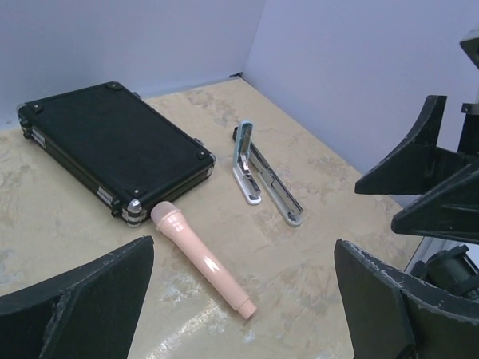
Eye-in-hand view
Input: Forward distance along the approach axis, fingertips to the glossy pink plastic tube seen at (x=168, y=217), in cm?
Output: Ignoring sideways offset, the glossy pink plastic tube seen at (x=168, y=217) is ahead of the fingertips along the gripper's pointing direction by 22.6 cm.
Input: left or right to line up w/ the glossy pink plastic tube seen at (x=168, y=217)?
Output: Relative to the end effector, the glossy pink plastic tube seen at (x=168, y=217) falls on the left.
